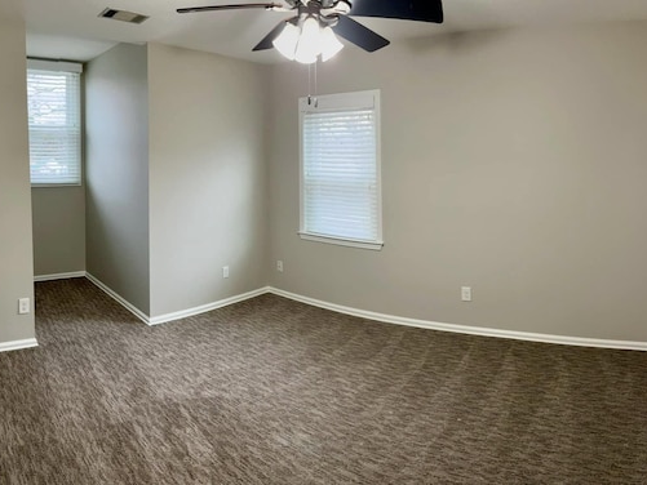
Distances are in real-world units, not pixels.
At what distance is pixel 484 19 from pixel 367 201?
5.71ft

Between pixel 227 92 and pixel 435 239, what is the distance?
2.35 meters

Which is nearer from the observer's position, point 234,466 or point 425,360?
point 234,466

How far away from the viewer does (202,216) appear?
16.1 feet

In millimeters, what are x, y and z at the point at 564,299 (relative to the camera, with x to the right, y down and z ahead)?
(1833, 438, 4212)

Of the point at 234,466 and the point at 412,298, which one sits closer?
the point at 234,466

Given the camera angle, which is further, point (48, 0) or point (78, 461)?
point (48, 0)

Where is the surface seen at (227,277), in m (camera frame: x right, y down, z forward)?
(-0.95, 0.35, 5.25)

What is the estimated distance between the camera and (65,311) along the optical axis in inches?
191

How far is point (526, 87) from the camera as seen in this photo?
411 cm

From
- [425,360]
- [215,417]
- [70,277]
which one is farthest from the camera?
[70,277]

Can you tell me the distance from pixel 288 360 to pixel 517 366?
5.23 ft

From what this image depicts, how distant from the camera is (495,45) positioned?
4163 mm

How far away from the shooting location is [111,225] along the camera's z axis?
533cm

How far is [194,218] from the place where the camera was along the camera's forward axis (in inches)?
191

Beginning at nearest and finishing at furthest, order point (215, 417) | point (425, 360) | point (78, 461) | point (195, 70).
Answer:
point (78, 461)
point (215, 417)
point (425, 360)
point (195, 70)

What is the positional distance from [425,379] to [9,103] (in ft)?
11.4

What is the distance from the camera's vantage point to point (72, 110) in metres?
5.82

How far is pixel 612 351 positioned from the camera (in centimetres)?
408

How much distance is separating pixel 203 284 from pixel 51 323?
136 centimetres

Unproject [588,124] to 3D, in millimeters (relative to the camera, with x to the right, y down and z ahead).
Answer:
(1897, -850, 3985)

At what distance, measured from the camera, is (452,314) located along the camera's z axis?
4596 mm

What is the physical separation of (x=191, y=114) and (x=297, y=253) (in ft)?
5.61
